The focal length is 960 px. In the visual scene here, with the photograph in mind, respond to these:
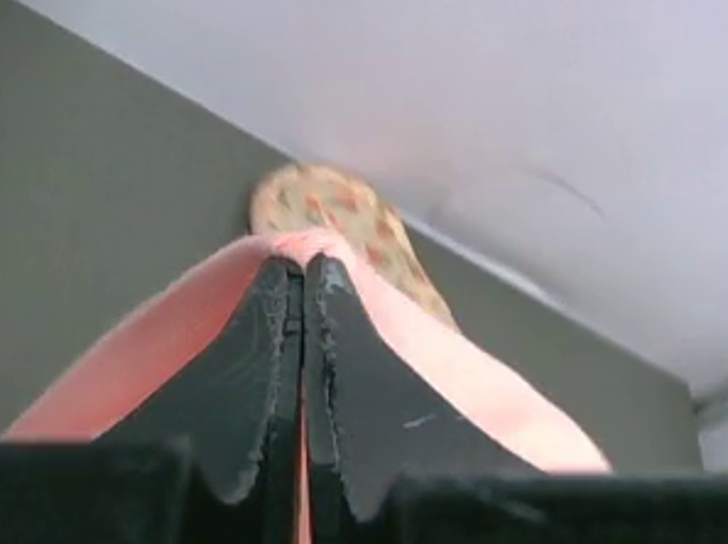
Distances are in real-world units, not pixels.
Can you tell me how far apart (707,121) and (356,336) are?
79.1 centimetres

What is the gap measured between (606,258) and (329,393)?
92.7cm

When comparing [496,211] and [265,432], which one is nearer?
[265,432]

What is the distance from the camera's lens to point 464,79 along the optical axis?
32.07 inches

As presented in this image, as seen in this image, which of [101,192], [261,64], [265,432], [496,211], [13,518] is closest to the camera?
[13,518]

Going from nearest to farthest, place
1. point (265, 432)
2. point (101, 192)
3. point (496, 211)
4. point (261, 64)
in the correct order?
1. point (265, 432)
2. point (101, 192)
3. point (261, 64)
4. point (496, 211)

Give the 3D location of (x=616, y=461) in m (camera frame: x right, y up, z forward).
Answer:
(0.250, -0.186, 1.000)

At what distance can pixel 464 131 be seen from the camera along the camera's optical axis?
2.832ft

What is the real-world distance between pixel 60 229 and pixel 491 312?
457mm

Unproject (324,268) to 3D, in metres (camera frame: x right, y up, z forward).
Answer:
(-0.006, 0.001, 0.141)

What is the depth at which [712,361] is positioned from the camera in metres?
1.116

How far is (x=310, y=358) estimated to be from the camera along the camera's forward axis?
0.346 ft

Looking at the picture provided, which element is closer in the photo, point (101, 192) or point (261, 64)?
point (101, 192)

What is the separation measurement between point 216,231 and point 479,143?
0.253 meters

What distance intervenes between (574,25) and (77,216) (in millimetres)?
419

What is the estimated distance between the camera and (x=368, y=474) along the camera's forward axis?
75 mm

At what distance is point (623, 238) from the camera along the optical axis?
96.5cm

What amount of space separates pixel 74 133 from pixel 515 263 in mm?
477

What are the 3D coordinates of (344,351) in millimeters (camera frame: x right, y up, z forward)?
(-2, -8, 106)

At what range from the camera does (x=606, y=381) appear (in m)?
1.056

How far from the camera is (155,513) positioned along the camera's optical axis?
0.120ft

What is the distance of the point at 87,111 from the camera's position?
0.770m
